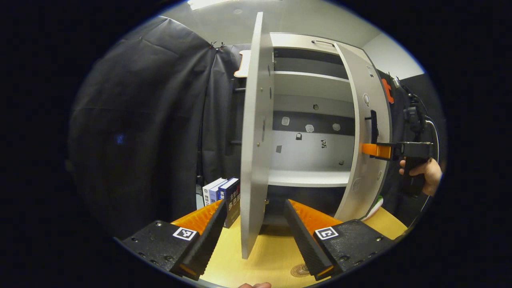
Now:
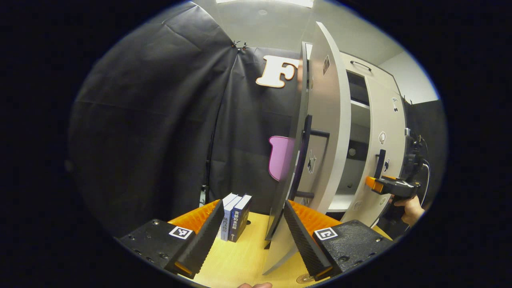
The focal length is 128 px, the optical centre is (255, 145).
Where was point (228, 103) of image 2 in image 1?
[211, 98]
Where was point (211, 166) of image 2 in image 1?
[202, 156]
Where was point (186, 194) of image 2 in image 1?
[183, 184]
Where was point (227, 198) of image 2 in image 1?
[216, 182]
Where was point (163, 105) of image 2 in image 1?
[153, 105]
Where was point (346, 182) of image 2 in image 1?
[336, 159]
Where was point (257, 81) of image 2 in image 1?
[235, 74]
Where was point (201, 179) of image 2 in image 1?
[195, 169]
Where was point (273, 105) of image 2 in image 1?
hidden
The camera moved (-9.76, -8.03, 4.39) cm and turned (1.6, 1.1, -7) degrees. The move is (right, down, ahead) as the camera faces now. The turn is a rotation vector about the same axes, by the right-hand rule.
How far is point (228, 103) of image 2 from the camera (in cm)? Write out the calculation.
Match in image 1: (211, 98)
Lens distortion: too large to triangulate
Estimated depth ≈ 72.1 cm
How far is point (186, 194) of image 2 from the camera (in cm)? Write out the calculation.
Match in image 1: (183, 184)
Lens distortion: too large to triangulate
Estimated depth ≈ 61.1 cm
